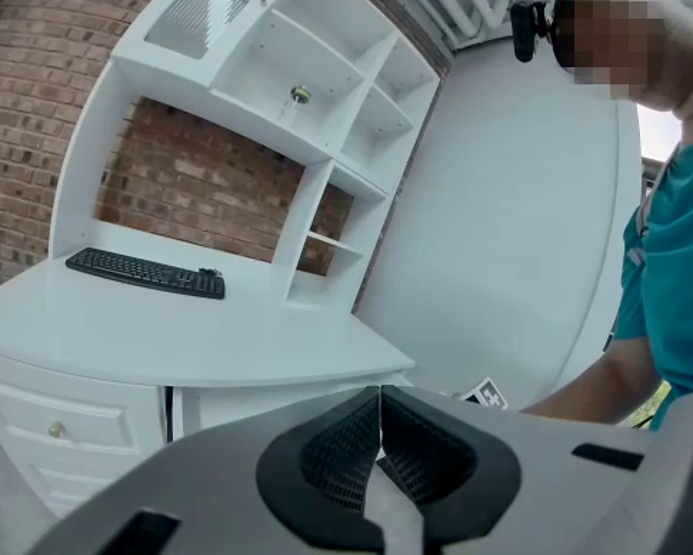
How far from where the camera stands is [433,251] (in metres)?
0.98

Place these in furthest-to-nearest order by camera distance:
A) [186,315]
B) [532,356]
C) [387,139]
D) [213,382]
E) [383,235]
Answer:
[383,235]
[387,139]
[532,356]
[186,315]
[213,382]

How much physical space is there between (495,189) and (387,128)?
55.2cm

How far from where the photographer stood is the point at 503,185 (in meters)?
0.75

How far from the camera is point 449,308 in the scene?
33.94 inches

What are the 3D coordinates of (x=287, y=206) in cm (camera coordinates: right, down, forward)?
(-25.7, -30.4, 91.5)

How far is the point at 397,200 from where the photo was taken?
1.22m

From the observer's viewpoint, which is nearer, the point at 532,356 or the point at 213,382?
the point at 213,382

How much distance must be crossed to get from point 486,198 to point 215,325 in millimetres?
1074

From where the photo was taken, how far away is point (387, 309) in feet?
3.69

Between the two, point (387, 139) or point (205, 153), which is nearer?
point (205, 153)

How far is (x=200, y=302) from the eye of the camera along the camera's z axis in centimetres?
51.4

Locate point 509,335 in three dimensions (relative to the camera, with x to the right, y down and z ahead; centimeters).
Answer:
(59.5, 21.6, 64.8)

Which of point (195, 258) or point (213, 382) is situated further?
point (195, 258)

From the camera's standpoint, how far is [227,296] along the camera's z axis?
1.995 feet

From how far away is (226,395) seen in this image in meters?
0.40

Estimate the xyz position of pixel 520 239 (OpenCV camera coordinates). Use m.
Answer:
(0.666, -0.153, 0.670)

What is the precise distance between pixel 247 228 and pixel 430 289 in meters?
0.84

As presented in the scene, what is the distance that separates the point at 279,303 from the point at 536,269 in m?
0.92

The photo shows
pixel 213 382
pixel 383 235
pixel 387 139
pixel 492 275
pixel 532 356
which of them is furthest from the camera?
pixel 383 235

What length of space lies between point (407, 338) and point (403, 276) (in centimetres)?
31.5

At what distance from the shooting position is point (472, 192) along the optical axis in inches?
34.07

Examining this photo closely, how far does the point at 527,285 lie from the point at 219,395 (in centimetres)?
97.9
